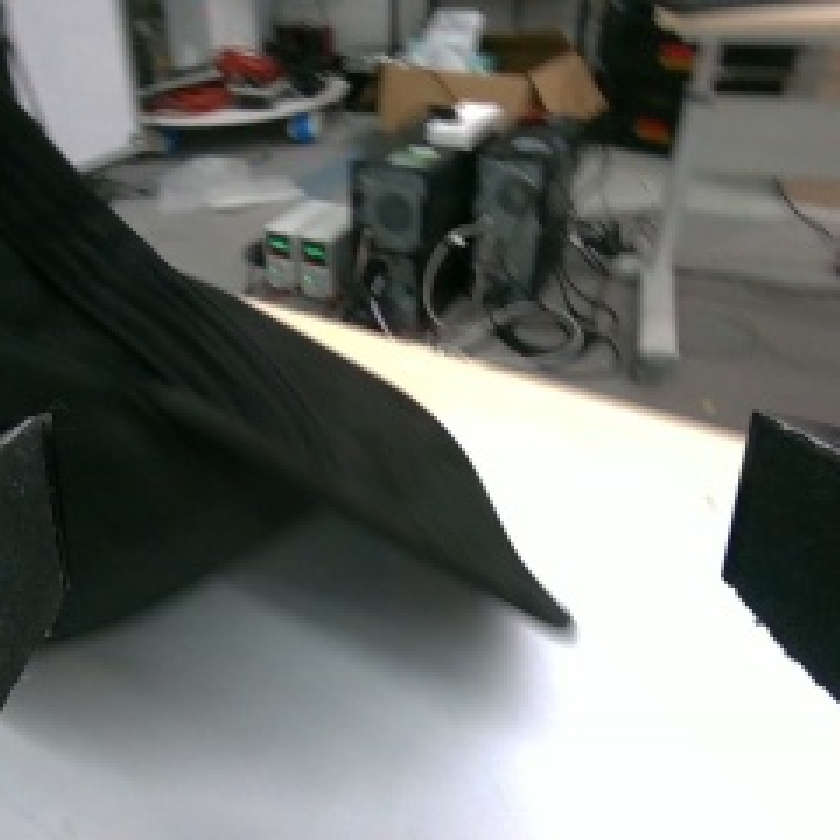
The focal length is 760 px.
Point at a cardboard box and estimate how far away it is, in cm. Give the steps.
Pixel: (540, 78)
Edge pixels: (380, 88), (590, 73)
Apparent span = √((590 − 380)² + (88 − 73)²) = 211 px
True span ≈ 68.9 cm
Distance from the camera = focal length × true span / apparent span = 760 × 68.9 / 211 = 248.2 cm
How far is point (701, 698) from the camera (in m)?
0.206
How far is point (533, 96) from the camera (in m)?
2.303
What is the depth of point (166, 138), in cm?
280.9
